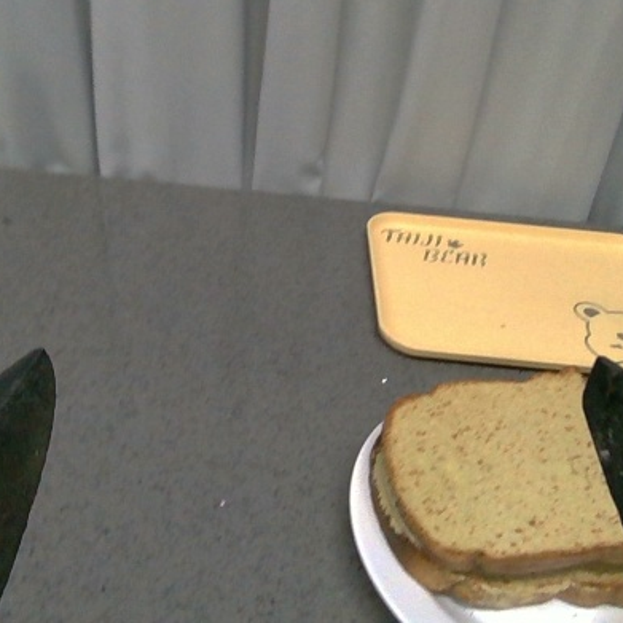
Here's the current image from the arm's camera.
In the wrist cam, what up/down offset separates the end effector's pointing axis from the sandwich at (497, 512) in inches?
down: 8.4 in
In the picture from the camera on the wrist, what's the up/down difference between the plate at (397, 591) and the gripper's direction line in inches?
down: 10.0 in
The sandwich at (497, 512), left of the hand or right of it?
right
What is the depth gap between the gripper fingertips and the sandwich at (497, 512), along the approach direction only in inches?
approx. 5.4 in
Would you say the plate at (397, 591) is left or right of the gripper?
right
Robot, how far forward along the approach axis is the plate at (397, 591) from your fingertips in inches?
approx. 4.7 in
